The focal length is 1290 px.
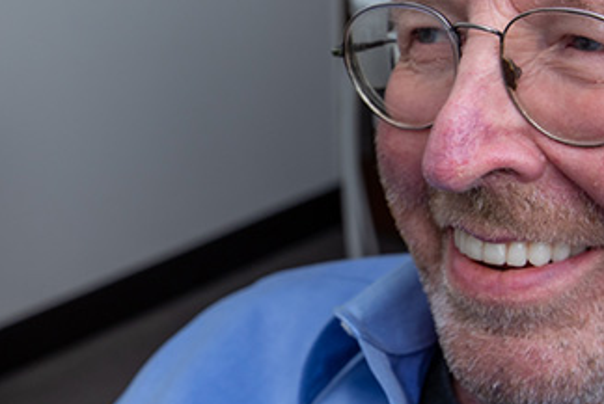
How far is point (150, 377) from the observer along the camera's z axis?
4.14 feet

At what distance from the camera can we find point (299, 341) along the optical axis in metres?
1.21

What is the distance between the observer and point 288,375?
1186 millimetres

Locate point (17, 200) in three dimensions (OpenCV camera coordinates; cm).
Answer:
(-65, 0, 290)

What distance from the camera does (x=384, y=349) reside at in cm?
109

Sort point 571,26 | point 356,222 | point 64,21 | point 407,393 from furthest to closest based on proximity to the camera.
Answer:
point 64,21, point 356,222, point 407,393, point 571,26

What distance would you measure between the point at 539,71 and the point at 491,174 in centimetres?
8

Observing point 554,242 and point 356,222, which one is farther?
point 356,222

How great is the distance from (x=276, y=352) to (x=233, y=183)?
87.4 inches

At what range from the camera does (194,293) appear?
337 cm

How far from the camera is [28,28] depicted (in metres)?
2.81

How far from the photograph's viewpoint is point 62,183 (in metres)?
2.98

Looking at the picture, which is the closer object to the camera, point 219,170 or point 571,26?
point 571,26

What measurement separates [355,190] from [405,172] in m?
1.13

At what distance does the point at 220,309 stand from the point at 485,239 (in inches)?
15.5

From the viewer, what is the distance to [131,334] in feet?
10.4

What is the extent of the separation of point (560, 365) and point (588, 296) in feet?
0.18

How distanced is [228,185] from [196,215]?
13 centimetres

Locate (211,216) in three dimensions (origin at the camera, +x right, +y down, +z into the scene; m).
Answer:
(-0.24, 0.04, 3.38)

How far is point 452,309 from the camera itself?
98 cm

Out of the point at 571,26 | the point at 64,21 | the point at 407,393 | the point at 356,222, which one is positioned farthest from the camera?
the point at 64,21

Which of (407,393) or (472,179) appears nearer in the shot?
(472,179)

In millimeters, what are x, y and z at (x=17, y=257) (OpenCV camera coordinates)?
(-654, 128, 2933)
